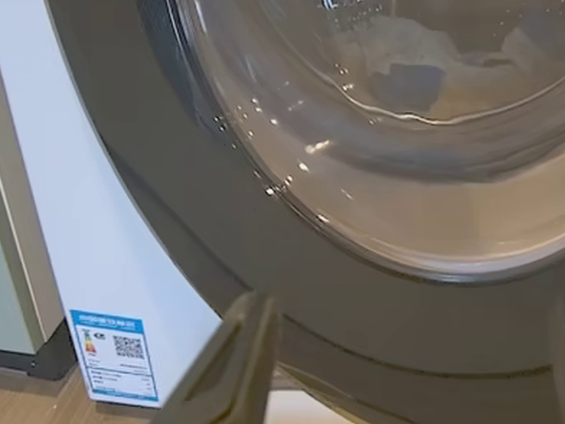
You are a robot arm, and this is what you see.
**Question:** does the point at (218, 417) sit further than 4.8 cm away from the lens
**Answer:** Yes.

**Question:** Which has the lower depth value, the point at (156, 131) or the point at (7, 78)?
**Answer:** point at (156, 131)

**Question:** The point at (49, 302) closer than the point at (277, 6)?
**Answer:** No.

**Question:** How far does the camera sit from the point at (170, 75)? (in centimeters) Leave out the unit.
**Answer:** 48.1

